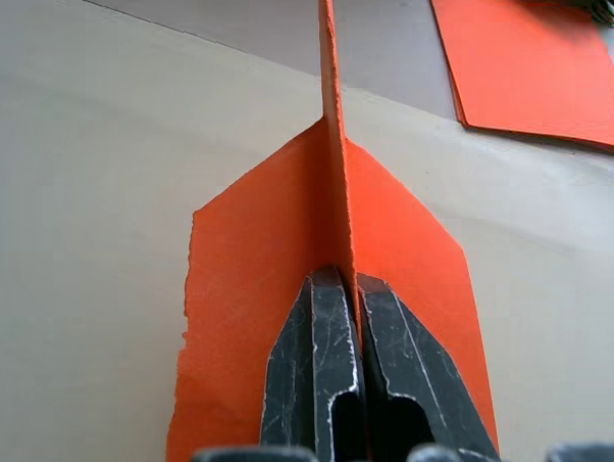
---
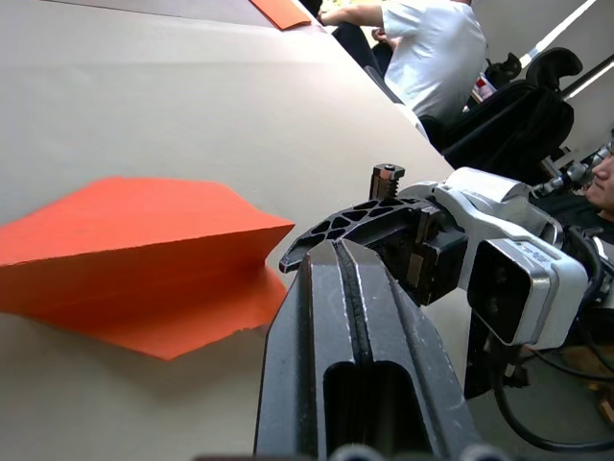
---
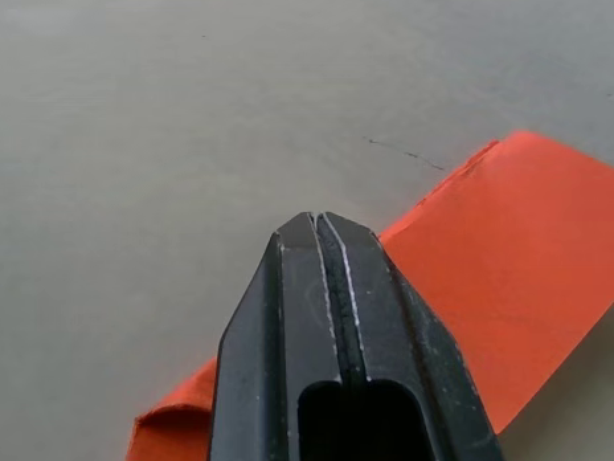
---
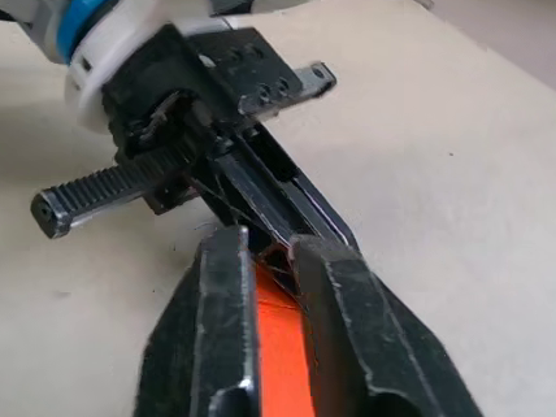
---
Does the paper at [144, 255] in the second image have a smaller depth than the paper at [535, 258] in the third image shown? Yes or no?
no
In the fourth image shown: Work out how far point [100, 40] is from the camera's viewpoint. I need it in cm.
15.5
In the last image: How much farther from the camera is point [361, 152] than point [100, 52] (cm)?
8.2
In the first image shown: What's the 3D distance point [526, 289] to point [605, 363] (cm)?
4.9
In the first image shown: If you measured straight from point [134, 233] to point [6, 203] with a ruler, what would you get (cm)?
4.5
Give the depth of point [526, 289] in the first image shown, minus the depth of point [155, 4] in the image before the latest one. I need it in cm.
5.4
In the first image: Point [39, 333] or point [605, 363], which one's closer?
point [39, 333]
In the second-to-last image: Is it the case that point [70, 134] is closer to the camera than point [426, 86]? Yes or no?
yes
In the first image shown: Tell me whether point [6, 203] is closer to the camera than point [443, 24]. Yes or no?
yes
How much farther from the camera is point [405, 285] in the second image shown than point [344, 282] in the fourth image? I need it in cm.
12.1
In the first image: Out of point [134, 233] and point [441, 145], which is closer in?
point [134, 233]
